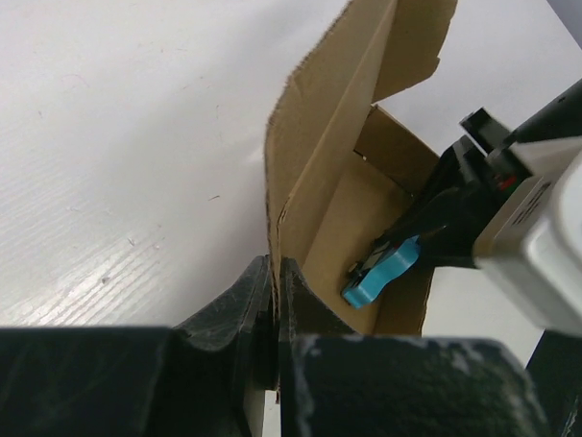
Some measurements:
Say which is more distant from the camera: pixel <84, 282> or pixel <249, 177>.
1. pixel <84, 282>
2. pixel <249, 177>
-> 2
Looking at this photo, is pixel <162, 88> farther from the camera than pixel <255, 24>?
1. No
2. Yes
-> 1
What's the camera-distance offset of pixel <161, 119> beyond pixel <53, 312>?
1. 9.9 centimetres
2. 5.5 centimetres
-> 2
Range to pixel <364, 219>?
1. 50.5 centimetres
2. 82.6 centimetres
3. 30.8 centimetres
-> 3
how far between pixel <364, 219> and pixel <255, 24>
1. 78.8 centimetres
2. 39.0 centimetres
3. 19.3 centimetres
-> 3
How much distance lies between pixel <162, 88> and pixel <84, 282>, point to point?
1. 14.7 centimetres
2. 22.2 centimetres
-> 1
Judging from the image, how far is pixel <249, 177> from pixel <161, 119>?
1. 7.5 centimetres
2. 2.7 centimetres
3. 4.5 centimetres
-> 1
